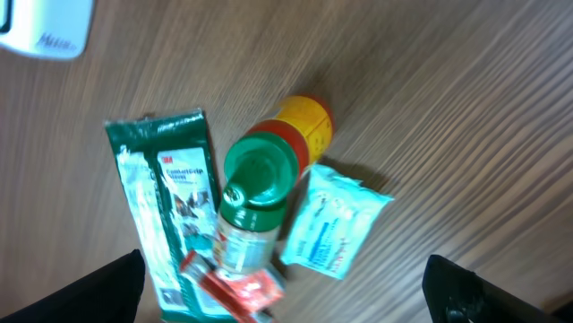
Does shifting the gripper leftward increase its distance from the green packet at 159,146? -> No
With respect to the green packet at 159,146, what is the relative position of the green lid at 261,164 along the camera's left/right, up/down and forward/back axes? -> 13.3 cm right; 1.9 cm down; 16.5 cm back
